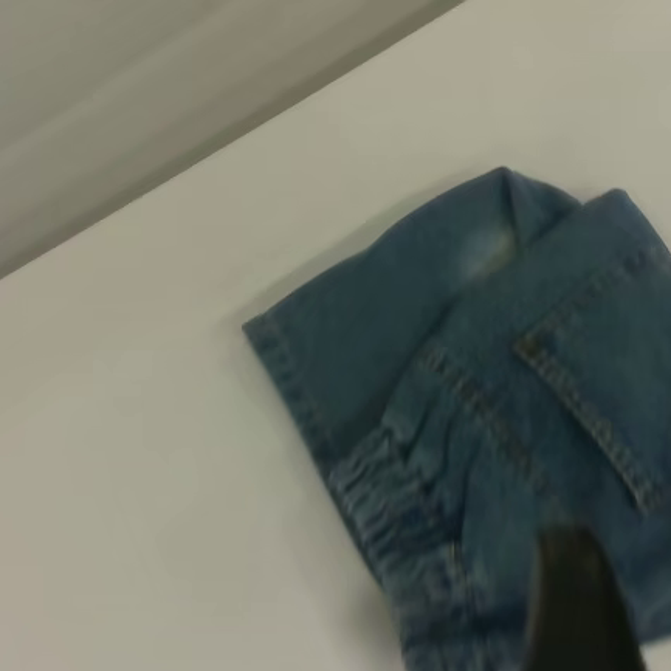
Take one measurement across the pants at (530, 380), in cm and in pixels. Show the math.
Actual size: about 28.4 cm
Endpoints: (441, 195), (655, 641)
Size in the image = sqrt((655 - 441)^2 + (641 - 195)^2) = 495 px
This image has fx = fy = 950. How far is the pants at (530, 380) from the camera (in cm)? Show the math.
Depth = focal length * actual size / size in the image = 950 * 28.4 / 495 = 54.5 cm
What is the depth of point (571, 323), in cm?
53.6
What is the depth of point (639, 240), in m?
0.555
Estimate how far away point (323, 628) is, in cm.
54.0
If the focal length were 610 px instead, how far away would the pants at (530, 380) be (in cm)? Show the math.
Depth = focal length * actual size / size in the image = 610 * 28.4 / 495 = 35.0 cm
